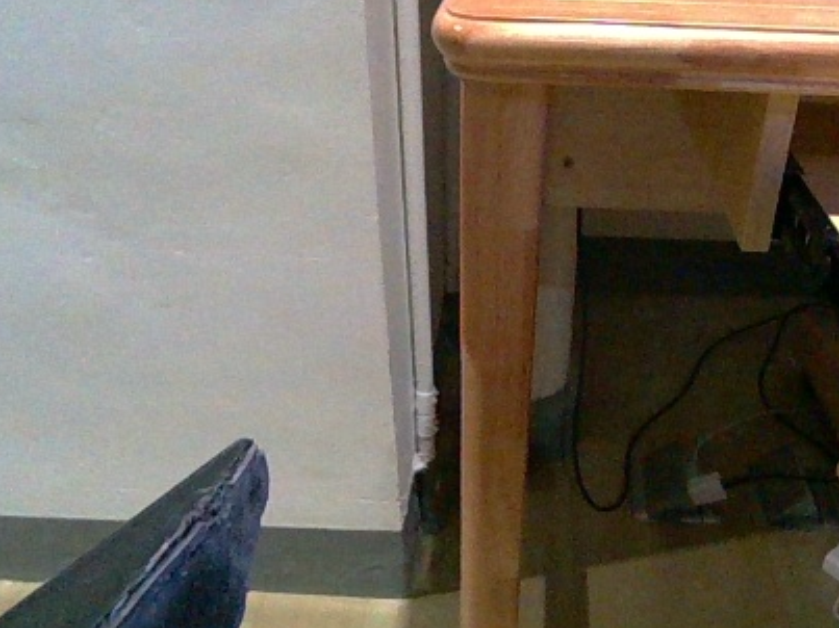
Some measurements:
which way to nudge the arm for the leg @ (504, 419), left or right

left

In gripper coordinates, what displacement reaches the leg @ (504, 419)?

1.7 cm left, then 21.1 cm down, then 28.2 cm forward

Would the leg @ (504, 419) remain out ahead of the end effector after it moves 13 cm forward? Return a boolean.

true

